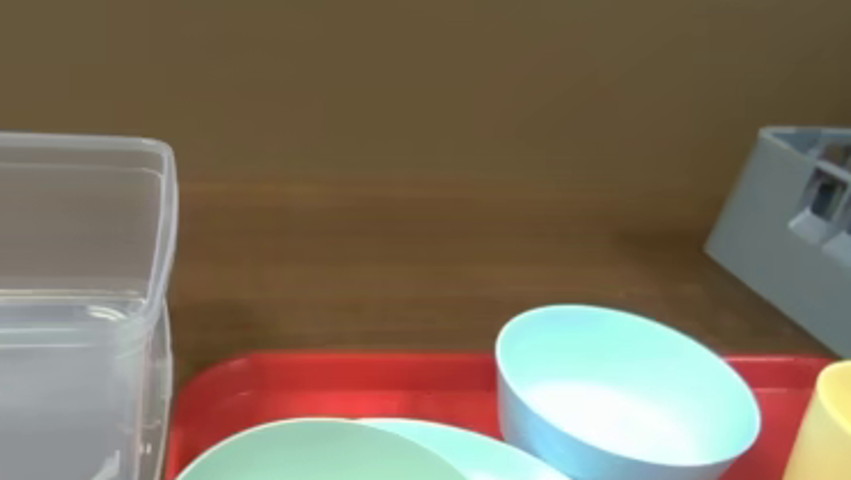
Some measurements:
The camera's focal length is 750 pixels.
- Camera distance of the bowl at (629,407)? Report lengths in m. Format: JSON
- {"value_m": 0.40}
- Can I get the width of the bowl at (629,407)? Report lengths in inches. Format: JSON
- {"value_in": 5}
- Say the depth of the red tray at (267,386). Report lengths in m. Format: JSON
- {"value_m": 0.38}
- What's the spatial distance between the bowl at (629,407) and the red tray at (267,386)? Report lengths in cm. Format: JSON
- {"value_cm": 19}
